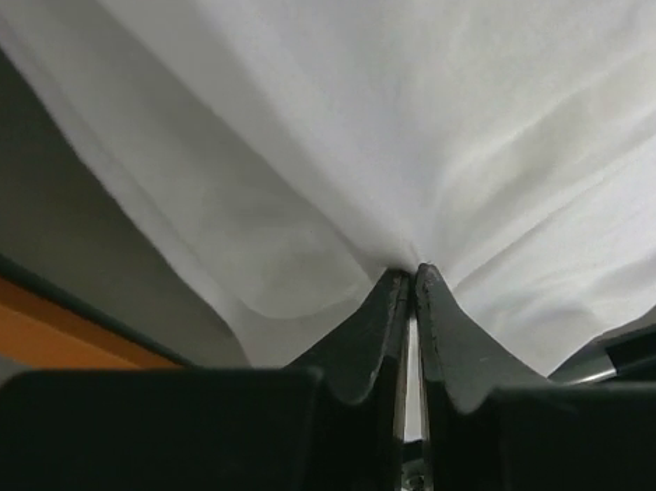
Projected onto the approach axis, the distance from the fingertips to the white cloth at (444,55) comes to 28 millimetres.
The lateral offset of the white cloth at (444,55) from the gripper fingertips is 7 millimetres right.
